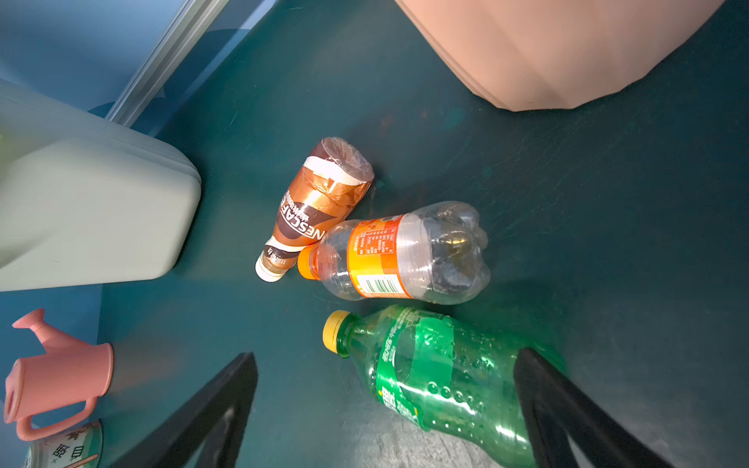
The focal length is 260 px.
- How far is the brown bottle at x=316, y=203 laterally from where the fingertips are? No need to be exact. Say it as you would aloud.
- forty-six millimetres left
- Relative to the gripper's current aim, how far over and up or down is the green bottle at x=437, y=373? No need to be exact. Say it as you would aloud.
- thirty-six millimetres right, fifty millimetres down
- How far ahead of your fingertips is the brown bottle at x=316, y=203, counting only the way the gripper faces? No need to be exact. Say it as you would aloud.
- one hundred forty millimetres
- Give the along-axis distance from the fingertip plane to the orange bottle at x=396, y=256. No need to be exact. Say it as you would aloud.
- seventy-nine millimetres
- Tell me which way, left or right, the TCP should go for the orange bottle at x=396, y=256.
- right
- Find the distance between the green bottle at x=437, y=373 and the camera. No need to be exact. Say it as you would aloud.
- one hundred forty-six millimetres
